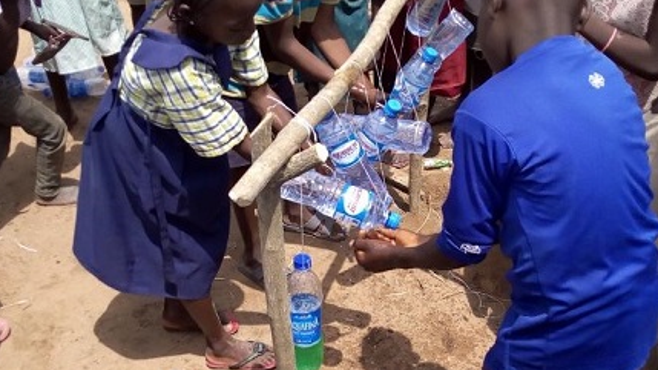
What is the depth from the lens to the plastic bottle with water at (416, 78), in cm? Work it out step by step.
Edges: (440, 54), (402, 112)
True span across the view ≈ 36.2 cm
Apparent span = √((440 − 402)² + (112 − 54)²) = 69 px
Focal length ≈ 720 px
Distance from the camera = focal length × true span ÷ apparent span = 720 × 36.2 ÷ 69 = 377.7 cm
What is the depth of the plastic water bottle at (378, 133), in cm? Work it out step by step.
Edges: (395, 99), (369, 159)
True span across the view ≈ 33.8 cm
Apparent span = √((395 − 369)² + (159 − 99)²) = 65 px
Distance from the camera = focal length × true span ÷ apparent span = 720 × 33.8 ÷ 65 = 374.4 cm
